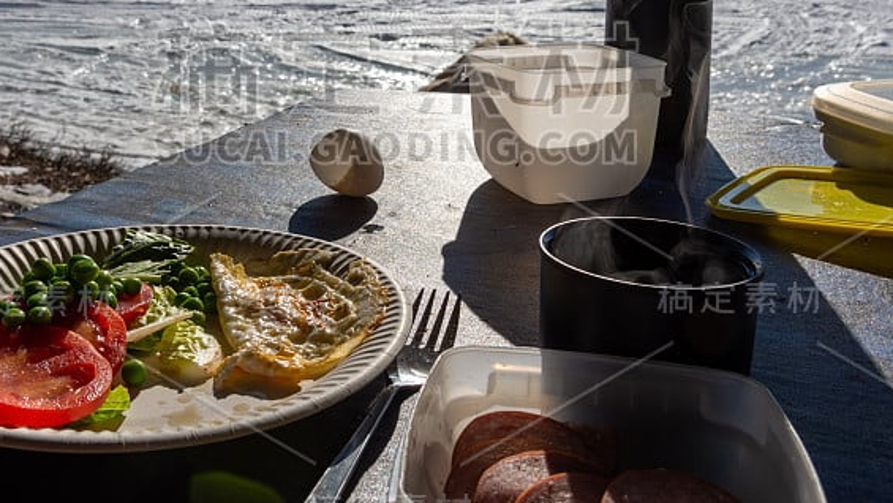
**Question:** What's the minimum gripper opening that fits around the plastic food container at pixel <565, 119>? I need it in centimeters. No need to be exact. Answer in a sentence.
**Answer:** The estimated width of the plastic food container at pixel <565, 119> is 11 centimeters.

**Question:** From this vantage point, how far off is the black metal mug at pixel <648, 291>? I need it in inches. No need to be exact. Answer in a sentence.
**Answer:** The distance from the camera to the black metal mug at pixel <648, 291> is 18 inches.

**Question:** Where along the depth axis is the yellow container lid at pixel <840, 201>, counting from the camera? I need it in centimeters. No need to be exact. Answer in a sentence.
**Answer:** The camera sees the yellow container lid at pixel <840, 201> at a depth of 73 centimeters.

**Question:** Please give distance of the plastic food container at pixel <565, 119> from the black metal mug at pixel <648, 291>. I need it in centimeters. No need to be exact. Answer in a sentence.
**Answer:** The distance from the plastic food container at pixel <565, 119> to the black metal mug at pixel <648, 291> is 26 centimeters.

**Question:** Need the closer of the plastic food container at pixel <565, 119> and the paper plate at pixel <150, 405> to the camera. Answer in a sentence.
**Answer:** Of the plastic food container at pixel <565, 119> and the paper plate at pixel <150, 405>, the camera is closer to the paper plate.

